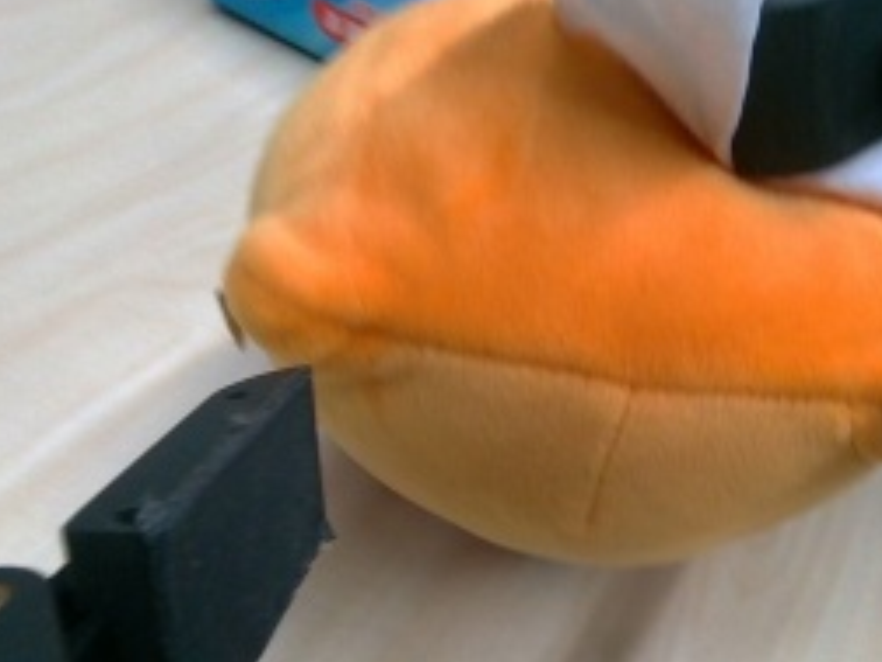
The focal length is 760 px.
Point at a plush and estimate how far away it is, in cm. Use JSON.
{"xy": [600, 359], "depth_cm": 10.7}
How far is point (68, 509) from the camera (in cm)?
16.5
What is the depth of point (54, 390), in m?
0.184
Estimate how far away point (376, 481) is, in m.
0.187
